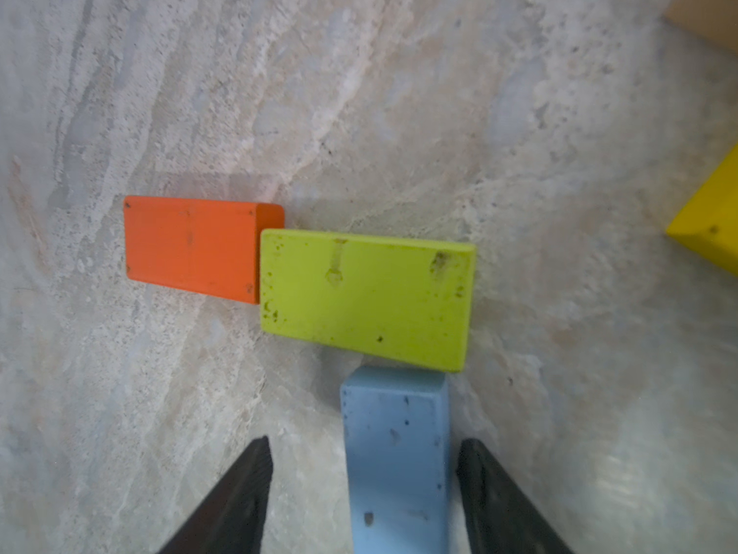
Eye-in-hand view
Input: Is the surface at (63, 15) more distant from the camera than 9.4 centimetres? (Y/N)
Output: Y
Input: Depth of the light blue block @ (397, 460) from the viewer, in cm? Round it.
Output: 9 centimetres
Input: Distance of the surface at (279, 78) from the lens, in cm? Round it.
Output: 11 centimetres
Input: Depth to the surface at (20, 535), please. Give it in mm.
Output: 218 millimetres
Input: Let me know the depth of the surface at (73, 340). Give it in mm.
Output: 169 millimetres
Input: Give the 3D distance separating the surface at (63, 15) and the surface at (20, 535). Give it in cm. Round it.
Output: 29 centimetres
